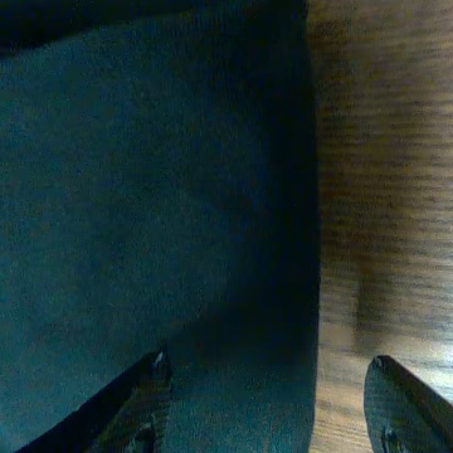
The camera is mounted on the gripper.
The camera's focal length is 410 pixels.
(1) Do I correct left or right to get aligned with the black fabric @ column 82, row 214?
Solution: left
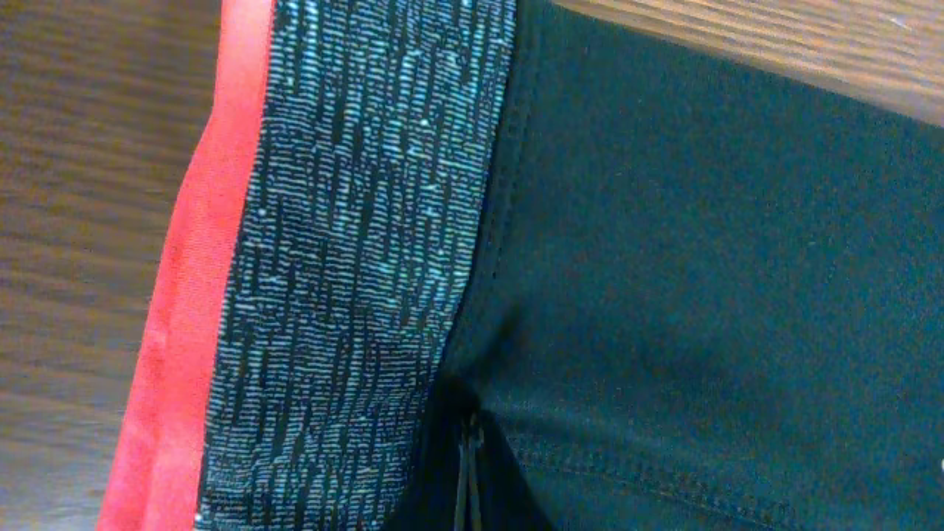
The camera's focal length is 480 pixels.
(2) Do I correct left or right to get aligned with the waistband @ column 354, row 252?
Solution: left
